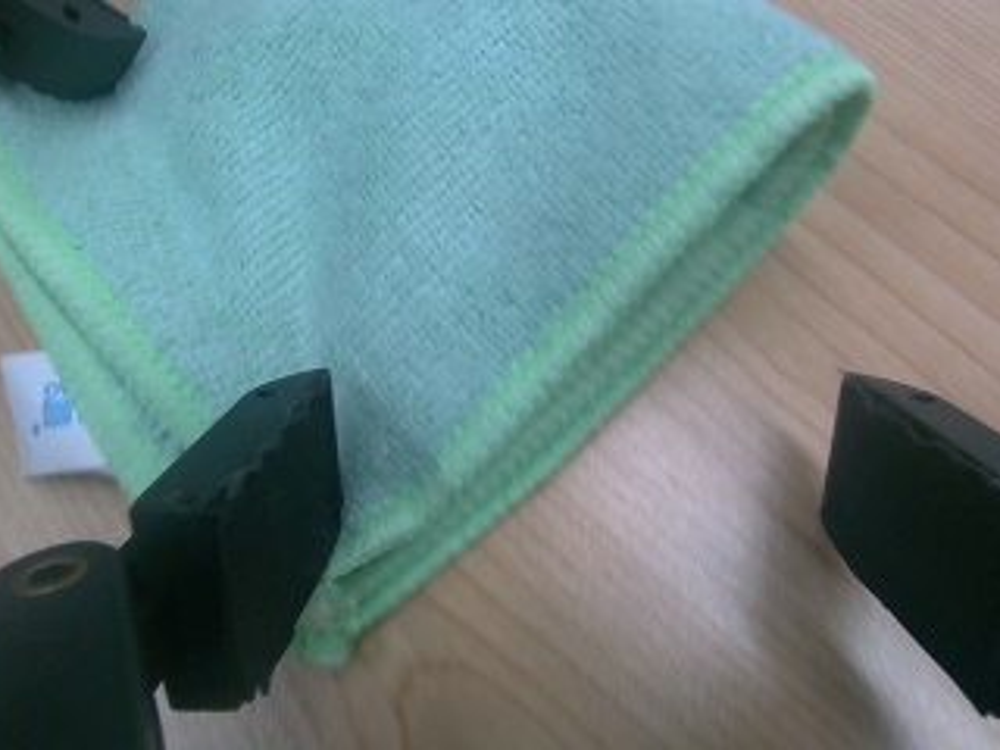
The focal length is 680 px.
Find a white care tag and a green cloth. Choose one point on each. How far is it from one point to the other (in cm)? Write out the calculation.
White care tag: pixel (57, 448), depth ~ 10.7 cm
Green cloth: pixel (439, 198), depth ~ 10.7 cm
Gap in the image plane ~ 7.2 cm
Depth gap = 10.7 - 10.7 = 0.0 cm
Total distance = sqrt(gap in the image plane**2 + depth gap**2) = sqrt(7.2**2 + 0.0**2) = 7.2 cm
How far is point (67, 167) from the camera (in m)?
0.122
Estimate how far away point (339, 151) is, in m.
0.099
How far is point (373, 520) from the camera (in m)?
0.088
